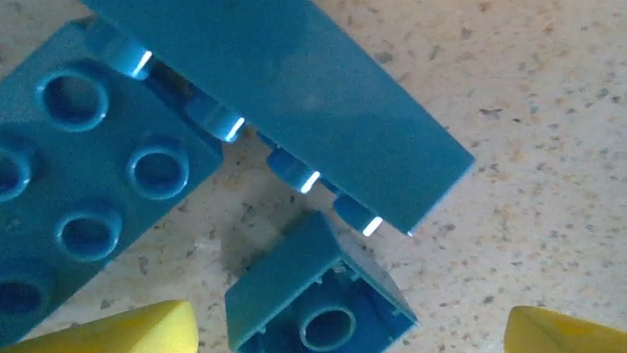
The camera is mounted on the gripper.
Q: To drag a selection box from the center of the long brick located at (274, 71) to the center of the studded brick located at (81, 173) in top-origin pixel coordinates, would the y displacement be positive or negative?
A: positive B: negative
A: A
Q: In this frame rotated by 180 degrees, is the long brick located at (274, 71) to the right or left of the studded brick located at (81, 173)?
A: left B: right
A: A
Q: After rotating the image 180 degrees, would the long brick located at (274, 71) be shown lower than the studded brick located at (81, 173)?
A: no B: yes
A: B
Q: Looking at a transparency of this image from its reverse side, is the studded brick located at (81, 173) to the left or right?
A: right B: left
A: A
